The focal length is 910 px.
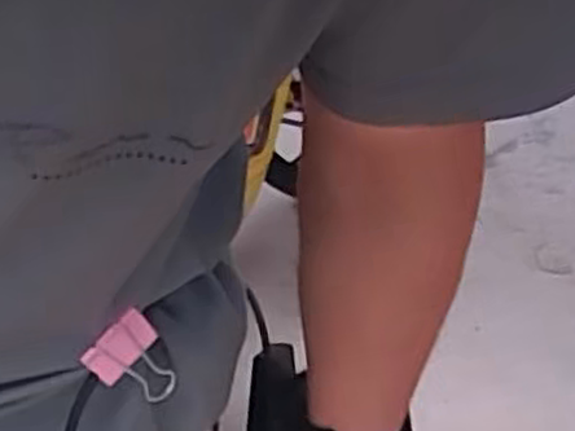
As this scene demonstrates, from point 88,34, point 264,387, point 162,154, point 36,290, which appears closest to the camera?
point 88,34

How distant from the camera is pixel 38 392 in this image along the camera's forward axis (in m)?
0.39

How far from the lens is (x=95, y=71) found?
0.24 meters

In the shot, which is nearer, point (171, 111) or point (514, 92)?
point (171, 111)

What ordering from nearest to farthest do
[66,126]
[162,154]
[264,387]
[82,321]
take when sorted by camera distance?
[66,126] < [162,154] < [82,321] < [264,387]

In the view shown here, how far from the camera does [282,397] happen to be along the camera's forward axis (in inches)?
22.31

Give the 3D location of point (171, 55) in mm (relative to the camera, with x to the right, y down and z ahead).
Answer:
(-32, -44, 250)

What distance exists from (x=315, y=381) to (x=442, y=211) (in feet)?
0.45

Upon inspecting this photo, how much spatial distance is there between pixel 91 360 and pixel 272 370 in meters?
0.20

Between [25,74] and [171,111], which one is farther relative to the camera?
[171,111]

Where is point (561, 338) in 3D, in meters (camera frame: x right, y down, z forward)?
(0.450, 0.204, 1.594)

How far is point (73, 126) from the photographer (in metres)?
0.26

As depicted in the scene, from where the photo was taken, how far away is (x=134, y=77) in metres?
0.25

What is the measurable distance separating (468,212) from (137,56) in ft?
0.72

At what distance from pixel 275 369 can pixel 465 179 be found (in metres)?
0.21

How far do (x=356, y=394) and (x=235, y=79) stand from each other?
25.8 cm

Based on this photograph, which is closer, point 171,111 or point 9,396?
point 171,111

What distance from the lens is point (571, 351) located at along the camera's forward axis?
1.58 m

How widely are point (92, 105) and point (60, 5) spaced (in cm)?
3.8

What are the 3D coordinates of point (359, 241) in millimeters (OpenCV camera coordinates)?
(32, 12, 429)

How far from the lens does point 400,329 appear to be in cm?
45.5

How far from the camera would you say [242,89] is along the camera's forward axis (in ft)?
0.91

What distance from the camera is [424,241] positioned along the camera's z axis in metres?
0.42
